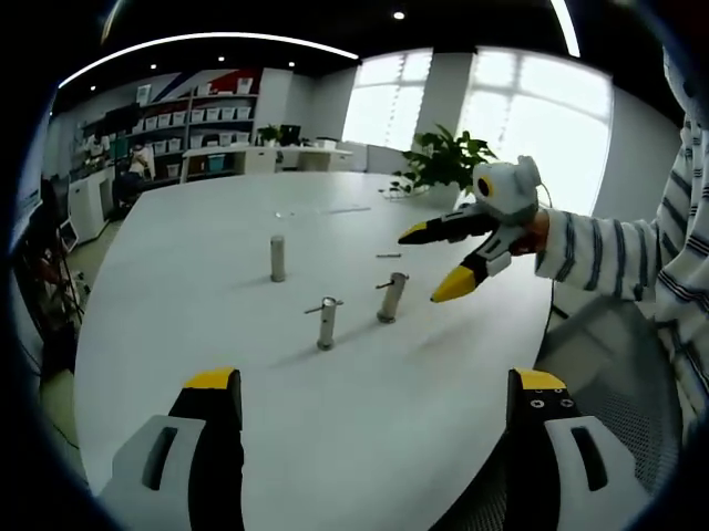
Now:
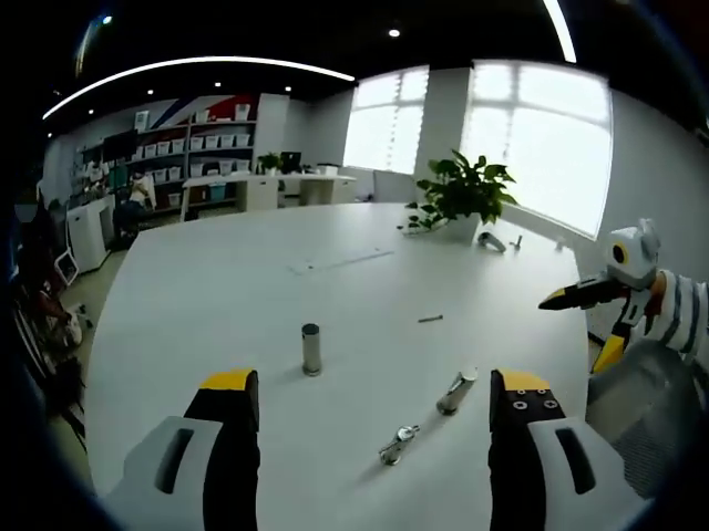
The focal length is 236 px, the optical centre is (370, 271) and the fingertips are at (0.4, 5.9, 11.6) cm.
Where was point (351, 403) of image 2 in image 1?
[304, 302]
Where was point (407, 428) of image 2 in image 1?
[331, 299]
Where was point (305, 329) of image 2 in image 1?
[272, 241]
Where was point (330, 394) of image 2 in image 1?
[289, 296]
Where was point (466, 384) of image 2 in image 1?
[398, 282]
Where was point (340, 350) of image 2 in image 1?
[305, 269]
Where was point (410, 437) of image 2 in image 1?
[333, 306]
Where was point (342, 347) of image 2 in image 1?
[306, 267]
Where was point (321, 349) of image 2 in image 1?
[285, 261]
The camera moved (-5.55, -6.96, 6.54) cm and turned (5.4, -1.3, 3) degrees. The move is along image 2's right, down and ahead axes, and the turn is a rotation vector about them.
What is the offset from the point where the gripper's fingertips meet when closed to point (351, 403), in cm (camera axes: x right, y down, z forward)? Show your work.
Match in image 1: (304, 302)
Lens distortion: too large to triangulate
Depth by eye ≈ 22.4 cm
Right of the camera ≈ -2.0 cm
Down from the camera ≈ 14.2 cm
Offset = (right, down, depth) - fingertips = (-2.0, 14.2, 22.4) - (0.4, 5.9, 11.6) = (-2.4, 8.3, 10.8) cm
Would closing now pinch that exact spot? no
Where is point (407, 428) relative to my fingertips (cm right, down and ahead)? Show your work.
Match in image 1: (331, 299)
Lens distortion: too large to triangulate
Depth by eye ≈ 14.5 cm
Right of the camera ≈ 2.7 cm
Down from the camera ≈ 11.7 cm
Offset = (right, down, depth) - fingertips = (2.7, 11.7, 14.5) - (0.4, 5.9, 11.6) = (2.3, 5.8, 2.9) cm
Would closing now pinch that exact spot? no
